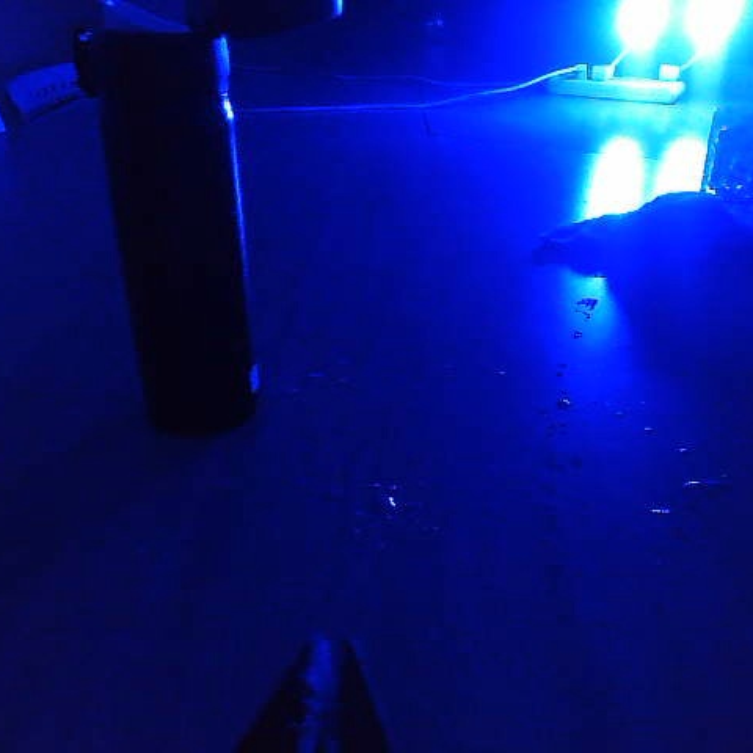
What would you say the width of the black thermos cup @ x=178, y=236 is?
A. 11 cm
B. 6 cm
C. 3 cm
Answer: B. 6 cm
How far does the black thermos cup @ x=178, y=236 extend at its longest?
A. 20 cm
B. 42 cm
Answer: A. 20 cm
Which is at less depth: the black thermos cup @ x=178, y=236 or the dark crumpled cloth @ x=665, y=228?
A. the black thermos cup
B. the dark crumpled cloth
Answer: A. the black thermos cup
